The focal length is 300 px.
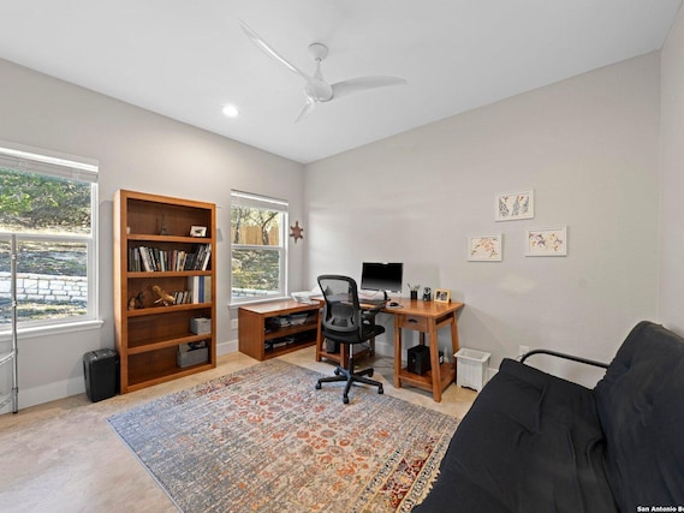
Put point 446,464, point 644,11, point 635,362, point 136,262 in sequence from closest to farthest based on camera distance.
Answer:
point 446,464 < point 635,362 < point 644,11 < point 136,262

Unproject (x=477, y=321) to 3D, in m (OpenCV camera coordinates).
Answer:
(1.34, 0.64, 2.83)

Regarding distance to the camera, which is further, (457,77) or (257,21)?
(457,77)

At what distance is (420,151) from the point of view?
329 centimetres

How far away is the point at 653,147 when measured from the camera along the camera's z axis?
6.51 ft

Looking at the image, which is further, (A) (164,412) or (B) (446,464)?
(A) (164,412)

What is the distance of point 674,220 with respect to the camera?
168 cm

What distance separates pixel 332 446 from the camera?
1.91 meters

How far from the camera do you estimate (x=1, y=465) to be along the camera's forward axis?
5.91 ft

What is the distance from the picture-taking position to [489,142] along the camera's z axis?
277 centimetres

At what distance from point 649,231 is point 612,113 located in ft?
3.06

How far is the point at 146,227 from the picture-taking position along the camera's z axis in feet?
10.2

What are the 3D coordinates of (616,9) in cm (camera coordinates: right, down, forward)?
(163, -147, 167)

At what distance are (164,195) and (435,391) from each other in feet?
10.8

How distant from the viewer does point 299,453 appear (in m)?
1.85

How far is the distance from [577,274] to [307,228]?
3411mm

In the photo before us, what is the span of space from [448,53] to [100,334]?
3.78m

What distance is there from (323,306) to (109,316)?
2000 millimetres

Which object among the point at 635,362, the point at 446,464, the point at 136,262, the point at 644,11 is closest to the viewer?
the point at 446,464

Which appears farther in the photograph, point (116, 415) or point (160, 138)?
point (160, 138)

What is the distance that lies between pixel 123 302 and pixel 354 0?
291 centimetres

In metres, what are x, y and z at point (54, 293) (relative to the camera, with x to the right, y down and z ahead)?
(-2.49, 0.32, 2.70)

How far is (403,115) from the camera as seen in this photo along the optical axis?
3047mm
